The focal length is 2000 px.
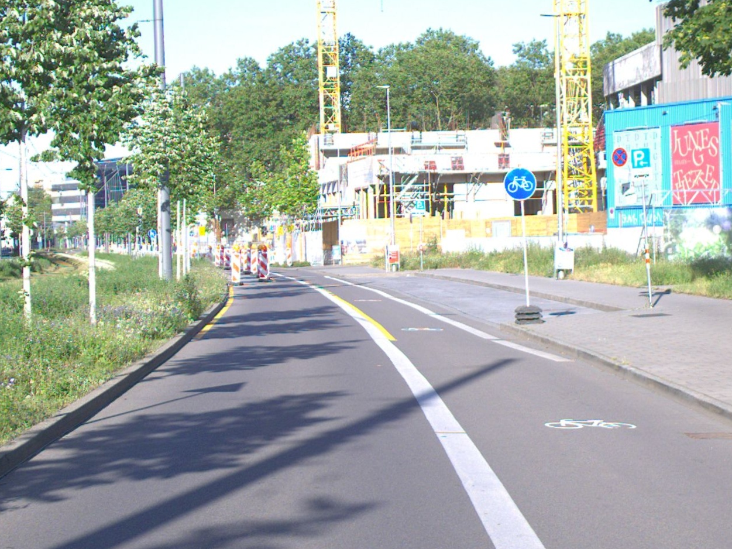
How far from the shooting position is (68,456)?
46.4ft

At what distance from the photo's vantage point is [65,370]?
21.1m

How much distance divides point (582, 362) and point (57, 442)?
40.5ft

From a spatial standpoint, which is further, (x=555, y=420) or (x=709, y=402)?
(x=709, y=402)

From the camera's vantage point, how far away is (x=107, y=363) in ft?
74.3

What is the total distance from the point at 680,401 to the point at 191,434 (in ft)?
19.4

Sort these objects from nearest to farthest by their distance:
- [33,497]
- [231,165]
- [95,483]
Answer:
[33,497]
[95,483]
[231,165]

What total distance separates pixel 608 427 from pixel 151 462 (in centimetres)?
475

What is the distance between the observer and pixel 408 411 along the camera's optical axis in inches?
724

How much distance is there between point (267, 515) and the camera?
11.2 m

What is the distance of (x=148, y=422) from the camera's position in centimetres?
1694

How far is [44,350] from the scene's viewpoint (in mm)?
21276

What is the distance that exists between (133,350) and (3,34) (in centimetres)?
441

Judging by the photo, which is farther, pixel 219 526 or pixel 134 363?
pixel 134 363

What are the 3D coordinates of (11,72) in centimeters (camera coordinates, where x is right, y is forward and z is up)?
(-426, 2416, 242)

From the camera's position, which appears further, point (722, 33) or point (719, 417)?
point (722, 33)

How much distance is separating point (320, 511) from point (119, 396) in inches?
307

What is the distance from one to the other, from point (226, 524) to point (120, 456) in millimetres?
3584

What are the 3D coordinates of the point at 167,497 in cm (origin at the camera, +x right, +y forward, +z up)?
(-119, 1207, -133)

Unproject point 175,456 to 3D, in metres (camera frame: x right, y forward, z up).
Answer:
(-1.37, 14.46, -1.30)

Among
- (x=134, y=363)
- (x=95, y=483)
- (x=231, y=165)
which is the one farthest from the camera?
(x=231, y=165)

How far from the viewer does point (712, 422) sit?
17691mm

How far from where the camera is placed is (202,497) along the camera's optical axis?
39.8 ft
